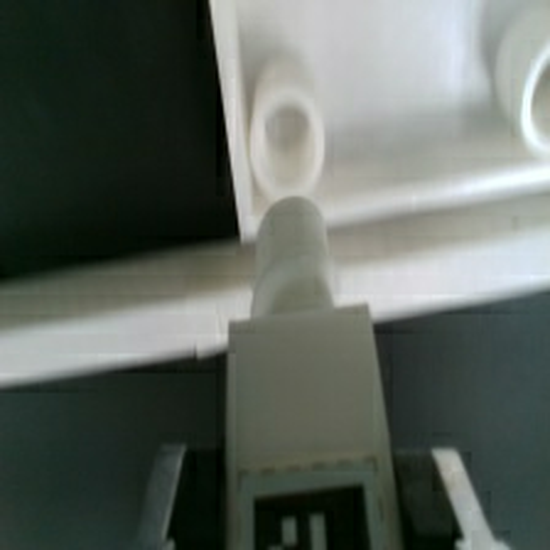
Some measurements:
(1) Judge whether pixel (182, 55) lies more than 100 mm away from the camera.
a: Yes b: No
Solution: a
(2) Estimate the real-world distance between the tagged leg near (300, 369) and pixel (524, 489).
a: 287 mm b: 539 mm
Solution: a
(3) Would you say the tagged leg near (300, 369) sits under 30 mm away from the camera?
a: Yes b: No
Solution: b
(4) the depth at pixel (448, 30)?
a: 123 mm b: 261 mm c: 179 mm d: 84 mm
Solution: c
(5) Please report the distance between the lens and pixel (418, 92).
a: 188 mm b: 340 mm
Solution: a
